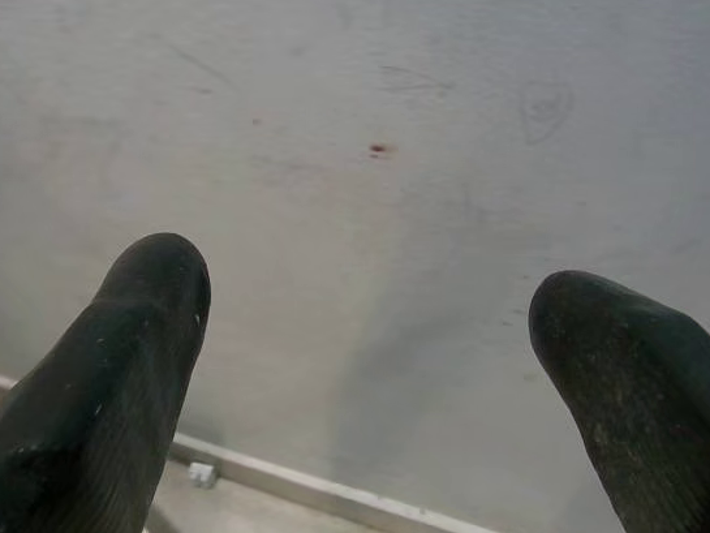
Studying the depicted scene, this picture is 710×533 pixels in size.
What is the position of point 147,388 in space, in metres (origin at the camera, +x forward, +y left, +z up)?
(0.070, 0.027, -0.016)

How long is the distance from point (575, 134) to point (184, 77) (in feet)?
0.894

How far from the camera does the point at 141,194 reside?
18.50 inches

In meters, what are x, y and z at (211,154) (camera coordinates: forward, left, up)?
(0.421, 0.114, 0.090)

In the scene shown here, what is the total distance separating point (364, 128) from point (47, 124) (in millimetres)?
278

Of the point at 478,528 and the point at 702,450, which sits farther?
the point at 478,528

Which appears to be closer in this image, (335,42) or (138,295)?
(138,295)

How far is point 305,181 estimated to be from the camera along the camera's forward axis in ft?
1.366

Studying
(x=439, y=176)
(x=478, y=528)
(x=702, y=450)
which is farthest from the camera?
(x=478, y=528)

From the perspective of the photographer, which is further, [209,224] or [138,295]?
[209,224]

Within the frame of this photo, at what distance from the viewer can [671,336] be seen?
0.074 metres

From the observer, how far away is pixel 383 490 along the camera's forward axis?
74.7cm

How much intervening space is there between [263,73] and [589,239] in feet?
0.858

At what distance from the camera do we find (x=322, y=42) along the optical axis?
0.336 metres

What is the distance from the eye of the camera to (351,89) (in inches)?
13.92

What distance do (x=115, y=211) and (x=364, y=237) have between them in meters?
0.240

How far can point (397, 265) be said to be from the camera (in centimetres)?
45.1

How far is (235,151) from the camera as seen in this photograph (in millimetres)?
413

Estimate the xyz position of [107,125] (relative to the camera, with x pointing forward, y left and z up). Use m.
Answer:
(0.428, 0.203, 0.116)

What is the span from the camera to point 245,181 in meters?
0.431

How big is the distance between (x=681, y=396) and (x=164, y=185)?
448mm

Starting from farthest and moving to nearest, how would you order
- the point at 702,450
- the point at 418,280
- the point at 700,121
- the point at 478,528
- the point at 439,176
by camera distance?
the point at 478,528, the point at 418,280, the point at 439,176, the point at 700,121, the point at 702,450

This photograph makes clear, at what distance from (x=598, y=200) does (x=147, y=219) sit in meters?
0.379
